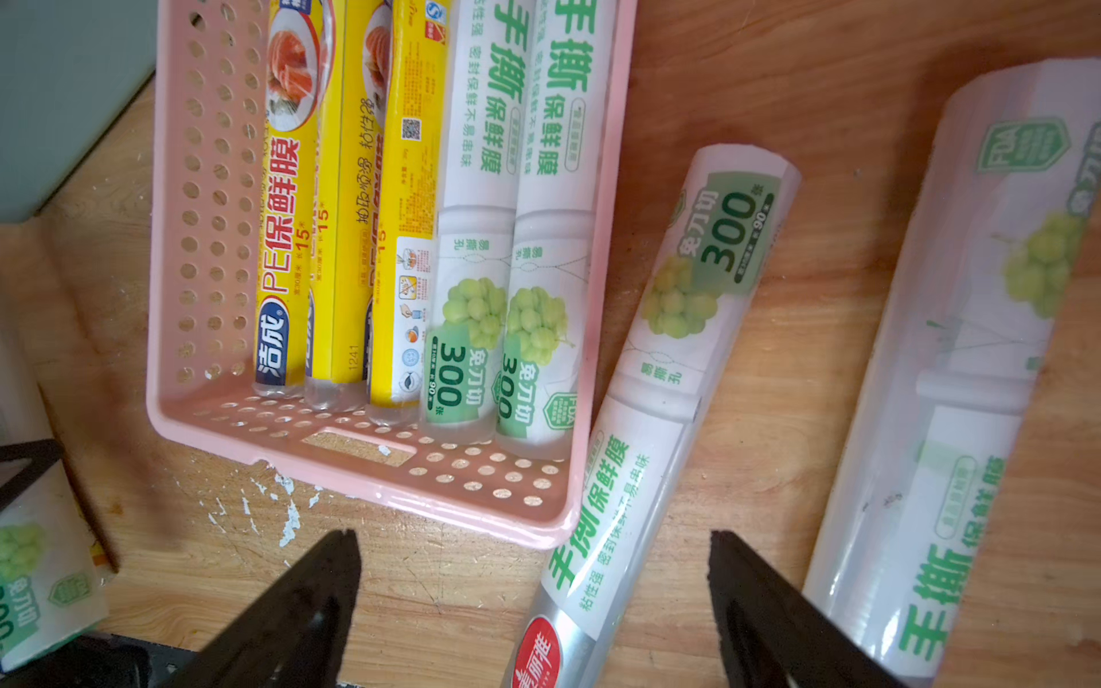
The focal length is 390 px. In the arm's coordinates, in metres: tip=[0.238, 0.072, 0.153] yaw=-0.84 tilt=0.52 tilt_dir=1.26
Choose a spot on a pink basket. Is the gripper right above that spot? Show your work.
Pink basket: pixel (502, 495)
Going straight down, the gripper lands at: (584, 470)
Gap right in the picture ≈ -0.041 m
Gap up in the picture ≈ -0.021 m
Picture right, in the arm's axes = (cos(yaw), sin(yaw)) = (cos(-0.84), sin(-0.84)) = (0.667, -0.745)
Picture up, in the arm's axes = (-sin(yaw), cos(yaw)) = (0.745, 0.667)
Move = gap right × picture right + gap up × picture up = -0.041 × (0.667, -0.745) + (-0.021) × (0.745, 0.667) = (-0.043, 0.017) m
Target = tip + move = (0.238, 0.072) + (-0.043, 0.017) = (0.195, 0.089) m
Distance to move = √((-0.043)² + 0.017²) = 0.046 m
Lined up (within 0.02 m)? 0.046 ≥ 0.02, so no
